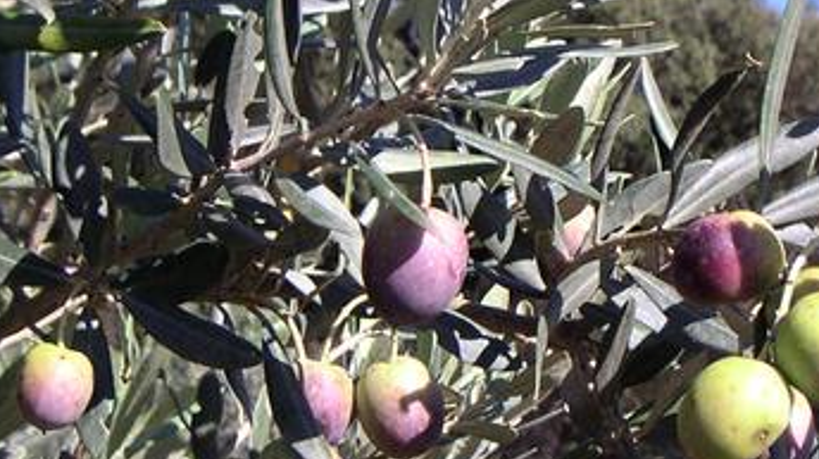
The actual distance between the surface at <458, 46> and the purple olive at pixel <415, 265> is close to 43 mm.
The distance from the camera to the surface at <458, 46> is 513 mm.
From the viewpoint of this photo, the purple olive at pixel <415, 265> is 513 mm away.
